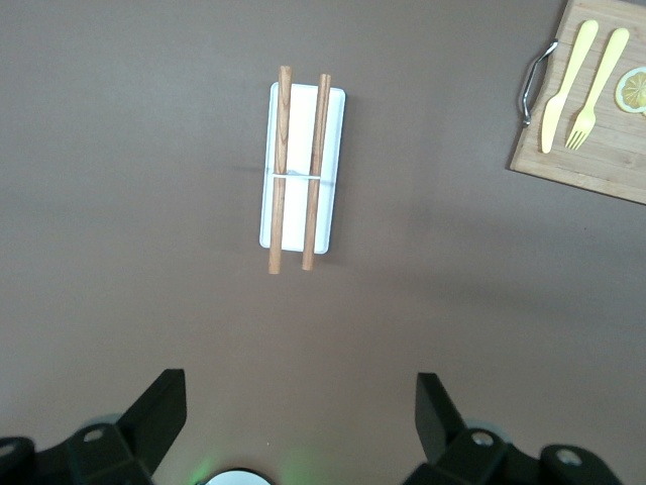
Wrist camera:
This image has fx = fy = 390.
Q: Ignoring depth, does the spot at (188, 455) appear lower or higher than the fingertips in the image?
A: lower
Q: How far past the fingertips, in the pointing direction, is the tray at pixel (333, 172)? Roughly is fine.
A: 0.43 m
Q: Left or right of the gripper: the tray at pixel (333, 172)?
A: right
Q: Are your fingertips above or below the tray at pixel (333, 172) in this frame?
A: below
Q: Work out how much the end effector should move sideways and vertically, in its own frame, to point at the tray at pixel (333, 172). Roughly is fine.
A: 0.02 m to the right, then 0.14 m up
